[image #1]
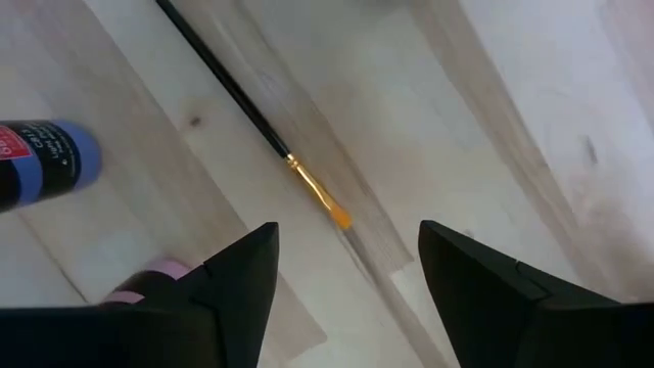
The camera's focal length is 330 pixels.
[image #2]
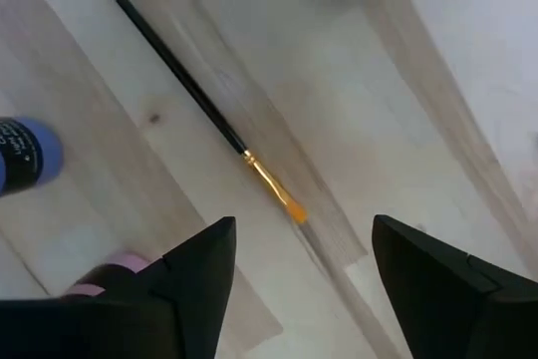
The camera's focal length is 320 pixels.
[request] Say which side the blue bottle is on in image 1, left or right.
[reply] left
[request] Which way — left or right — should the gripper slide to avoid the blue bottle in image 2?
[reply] right
